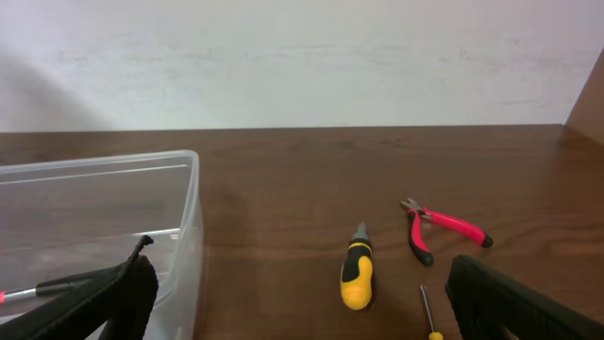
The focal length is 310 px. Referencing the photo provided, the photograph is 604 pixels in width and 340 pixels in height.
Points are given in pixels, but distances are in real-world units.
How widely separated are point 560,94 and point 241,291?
2.237ft

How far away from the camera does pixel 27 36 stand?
20.24 inches

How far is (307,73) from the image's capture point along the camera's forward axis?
0.556 m

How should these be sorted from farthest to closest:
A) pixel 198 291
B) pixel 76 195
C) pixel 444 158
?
pixel 444 158 > pixel 76 195 > pixel 198 291

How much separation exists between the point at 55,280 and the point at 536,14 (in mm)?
769

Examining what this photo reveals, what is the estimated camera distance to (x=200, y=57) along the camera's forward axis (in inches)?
21.09

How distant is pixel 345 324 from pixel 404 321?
0.050 m

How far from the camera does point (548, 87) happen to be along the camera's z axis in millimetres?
576

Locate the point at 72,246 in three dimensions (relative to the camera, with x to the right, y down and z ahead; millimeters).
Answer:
(-255, 87, 340)

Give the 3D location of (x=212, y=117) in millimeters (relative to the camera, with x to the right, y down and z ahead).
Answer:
(-169, -100, 598)

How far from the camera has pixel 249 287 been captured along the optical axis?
292mm

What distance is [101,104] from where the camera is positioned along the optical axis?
57.9 centimetres

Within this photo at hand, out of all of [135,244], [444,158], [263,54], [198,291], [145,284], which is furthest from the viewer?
[263,54]

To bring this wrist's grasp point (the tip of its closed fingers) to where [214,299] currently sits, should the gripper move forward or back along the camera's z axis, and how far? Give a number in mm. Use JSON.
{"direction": "forward", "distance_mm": 186}

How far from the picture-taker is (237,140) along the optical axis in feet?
1.868

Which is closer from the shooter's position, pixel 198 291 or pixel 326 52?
pixel 198 291

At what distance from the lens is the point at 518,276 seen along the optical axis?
297 millimetres

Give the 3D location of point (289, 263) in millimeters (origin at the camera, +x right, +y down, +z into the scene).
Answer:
(-10, 98, 317)

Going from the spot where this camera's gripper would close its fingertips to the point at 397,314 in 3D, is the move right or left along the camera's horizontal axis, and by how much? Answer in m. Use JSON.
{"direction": "right", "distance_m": 0.086}

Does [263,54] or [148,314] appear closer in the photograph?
[148,314]

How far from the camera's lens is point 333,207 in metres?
0.396

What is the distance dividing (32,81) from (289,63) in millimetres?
471

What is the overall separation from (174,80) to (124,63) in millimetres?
88

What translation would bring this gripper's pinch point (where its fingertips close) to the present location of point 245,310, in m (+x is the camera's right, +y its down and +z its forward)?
(-0.047, 0.091, 0.177)

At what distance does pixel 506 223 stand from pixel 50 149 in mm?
727

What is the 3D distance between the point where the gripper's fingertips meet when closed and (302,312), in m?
0.196
